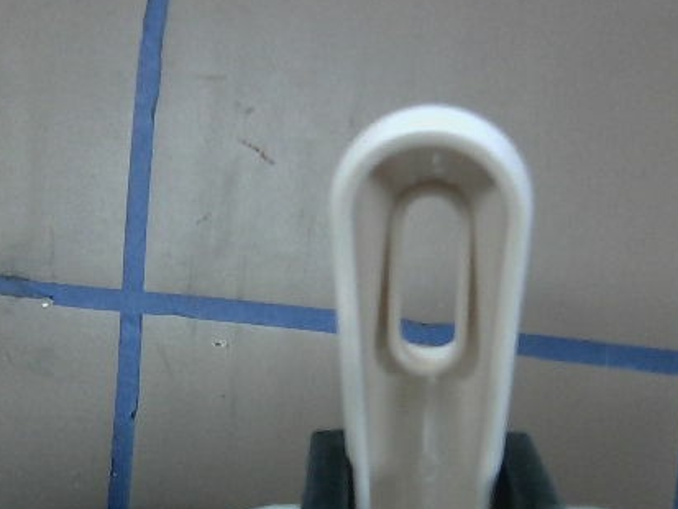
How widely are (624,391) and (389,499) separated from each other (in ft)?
0.581

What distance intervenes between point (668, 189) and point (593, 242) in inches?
1.37

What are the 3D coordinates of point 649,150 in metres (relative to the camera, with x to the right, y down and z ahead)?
(0.122, -0.041, 0.297)

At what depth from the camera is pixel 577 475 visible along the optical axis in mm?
294

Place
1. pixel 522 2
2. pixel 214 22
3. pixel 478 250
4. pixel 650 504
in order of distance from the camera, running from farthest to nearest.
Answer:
pixel 214 22 > pixel 522 2 > pixel 650 504 > pixel 478 250

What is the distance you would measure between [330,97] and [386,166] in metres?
0.210

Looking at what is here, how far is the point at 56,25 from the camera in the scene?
0.351 metres

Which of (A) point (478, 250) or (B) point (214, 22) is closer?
(A) point (478, 250)

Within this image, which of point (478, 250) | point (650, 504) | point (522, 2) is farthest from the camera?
point (522, 2)

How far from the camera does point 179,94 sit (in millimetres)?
337

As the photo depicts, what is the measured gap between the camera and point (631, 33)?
0.302 metres

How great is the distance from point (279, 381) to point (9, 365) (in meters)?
0.126

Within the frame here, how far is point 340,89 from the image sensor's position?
1.058 ft

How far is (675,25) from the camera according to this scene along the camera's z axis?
298mm

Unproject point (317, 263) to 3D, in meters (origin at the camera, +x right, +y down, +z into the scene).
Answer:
(-0.009, 0.004, 0.320)

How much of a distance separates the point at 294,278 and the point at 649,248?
0.143 meters

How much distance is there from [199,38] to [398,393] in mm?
239

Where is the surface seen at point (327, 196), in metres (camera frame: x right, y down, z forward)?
(-0.005, -0.024, 0.321)

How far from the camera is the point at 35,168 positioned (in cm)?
34.9

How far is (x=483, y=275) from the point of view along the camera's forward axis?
12.7 cm

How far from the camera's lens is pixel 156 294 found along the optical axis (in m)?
0.333

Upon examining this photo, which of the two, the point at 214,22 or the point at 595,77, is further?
the point at 214,22
